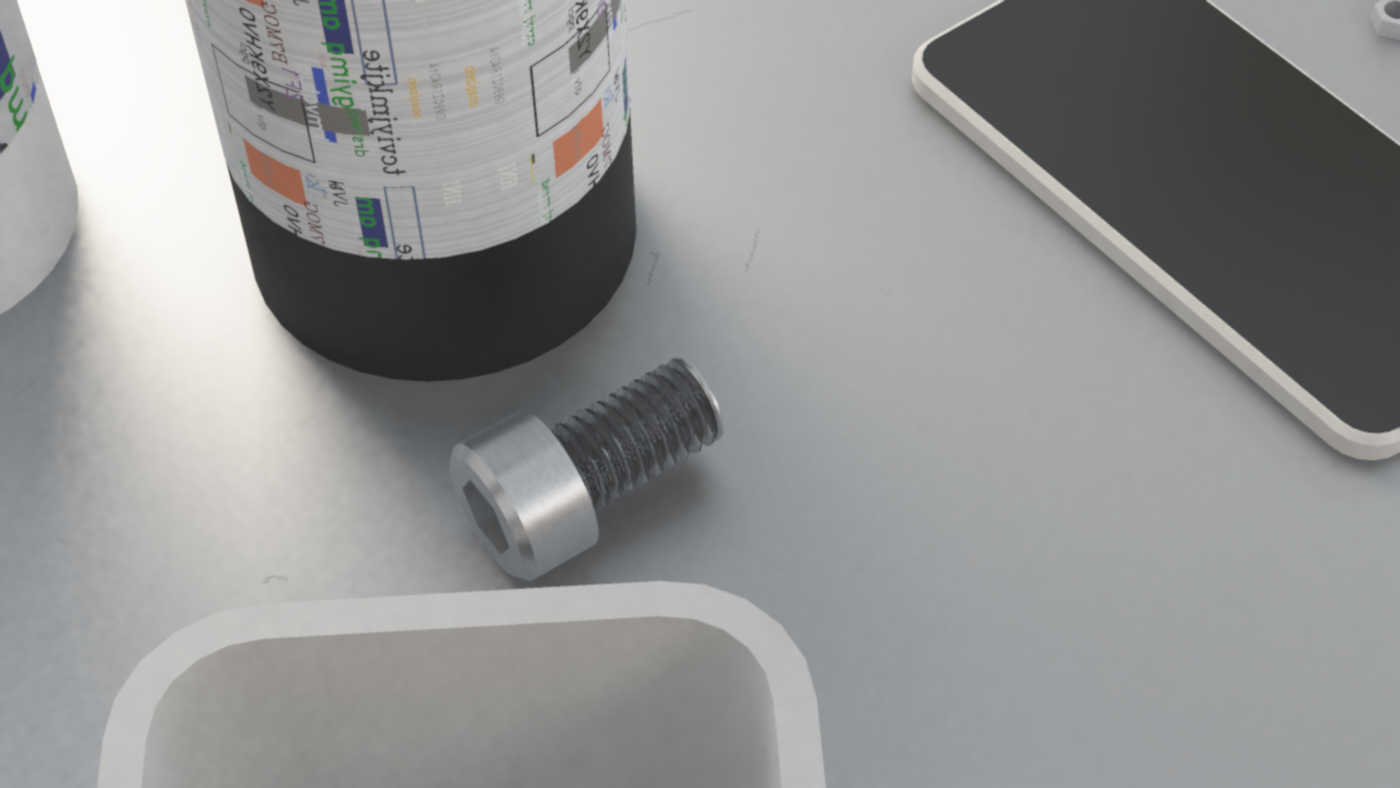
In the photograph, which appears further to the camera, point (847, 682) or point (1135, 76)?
point (1135, 76)

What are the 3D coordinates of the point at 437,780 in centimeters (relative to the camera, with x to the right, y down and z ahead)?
(-4.5, 6.6, 39.8)

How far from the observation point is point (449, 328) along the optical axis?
0.49 metres

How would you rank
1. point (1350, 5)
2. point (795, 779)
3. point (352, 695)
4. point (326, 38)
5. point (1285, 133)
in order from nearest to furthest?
point (795, 779) → point (352, 695) → point (326, 38) → point (1285, 133) → point (1350, 5)

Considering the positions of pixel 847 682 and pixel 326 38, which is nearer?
pixel 326 38

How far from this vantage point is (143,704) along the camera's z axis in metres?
0.35

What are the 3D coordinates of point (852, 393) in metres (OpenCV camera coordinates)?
(0.033, 0.000, 0.500)

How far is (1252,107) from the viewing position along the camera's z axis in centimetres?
54.0

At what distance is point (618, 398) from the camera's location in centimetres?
46.9

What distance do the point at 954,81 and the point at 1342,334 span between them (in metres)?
0.11

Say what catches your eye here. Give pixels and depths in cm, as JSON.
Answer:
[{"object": "bolt", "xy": [577, 465], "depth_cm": 46.0}]

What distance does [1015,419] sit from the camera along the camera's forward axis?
495 millimetres

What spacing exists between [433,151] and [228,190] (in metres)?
0.11

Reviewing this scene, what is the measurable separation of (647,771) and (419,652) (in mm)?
55

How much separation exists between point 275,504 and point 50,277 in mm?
86

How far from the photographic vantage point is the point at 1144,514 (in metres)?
0.48

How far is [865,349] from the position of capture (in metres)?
0.51

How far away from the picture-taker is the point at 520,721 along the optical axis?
1.260 feet
